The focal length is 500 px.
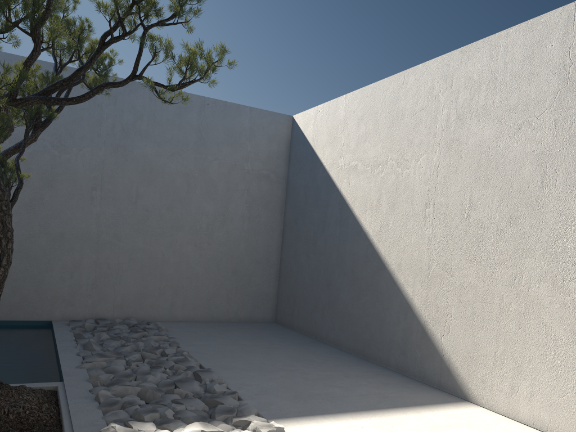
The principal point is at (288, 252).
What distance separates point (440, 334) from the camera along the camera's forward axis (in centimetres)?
401

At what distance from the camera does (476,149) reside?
3809 millimetres

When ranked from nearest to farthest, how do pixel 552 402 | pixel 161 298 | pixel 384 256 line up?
pixel 552 402 → pixel 384 256 → pixel 161 298

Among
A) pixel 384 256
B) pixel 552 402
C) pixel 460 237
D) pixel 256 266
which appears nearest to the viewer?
pixel 552 402

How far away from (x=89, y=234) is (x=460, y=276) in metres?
3.95

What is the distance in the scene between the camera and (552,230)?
3207mm

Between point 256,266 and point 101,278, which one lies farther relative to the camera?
point 256,266

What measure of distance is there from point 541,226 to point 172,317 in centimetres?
422

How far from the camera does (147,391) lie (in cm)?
320

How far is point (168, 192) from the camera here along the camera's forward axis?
5.91 m

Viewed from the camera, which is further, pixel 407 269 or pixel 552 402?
pixel 407 269

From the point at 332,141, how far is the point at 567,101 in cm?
281

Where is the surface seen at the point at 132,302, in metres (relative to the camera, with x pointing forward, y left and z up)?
(5.79, 1.81, -0.59)

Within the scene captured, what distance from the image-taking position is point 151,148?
579 cm

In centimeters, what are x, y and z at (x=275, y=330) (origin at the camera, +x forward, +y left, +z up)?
(601, 15, -95)

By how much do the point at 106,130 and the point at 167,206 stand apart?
1.07m

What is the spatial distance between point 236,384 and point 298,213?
121 inches

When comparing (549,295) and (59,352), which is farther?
(59,352)

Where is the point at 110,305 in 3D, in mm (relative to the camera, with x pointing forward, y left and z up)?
(5680, 2026, -612)

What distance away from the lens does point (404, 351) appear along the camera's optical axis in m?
4.36

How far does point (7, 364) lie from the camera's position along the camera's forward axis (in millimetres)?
3801

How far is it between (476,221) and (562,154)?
771mm

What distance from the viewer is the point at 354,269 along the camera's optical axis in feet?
16.8
